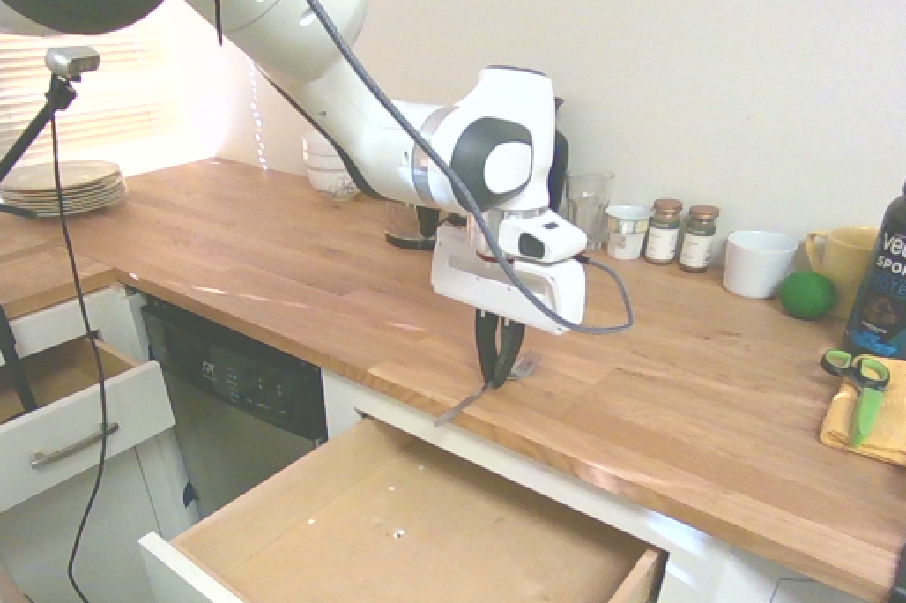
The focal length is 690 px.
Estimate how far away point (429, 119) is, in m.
0.628
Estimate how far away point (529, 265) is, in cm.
71.5
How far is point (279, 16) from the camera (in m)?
0.434
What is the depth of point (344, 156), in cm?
67.8
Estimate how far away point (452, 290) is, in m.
0.822
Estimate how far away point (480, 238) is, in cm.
73.0
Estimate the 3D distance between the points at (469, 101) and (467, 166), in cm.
7.3
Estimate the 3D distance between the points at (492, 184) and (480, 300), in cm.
18.6
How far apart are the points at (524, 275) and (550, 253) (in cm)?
5.8
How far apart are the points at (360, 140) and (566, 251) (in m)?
0.230
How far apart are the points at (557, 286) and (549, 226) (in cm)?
6.3
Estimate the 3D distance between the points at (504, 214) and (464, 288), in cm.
12.2
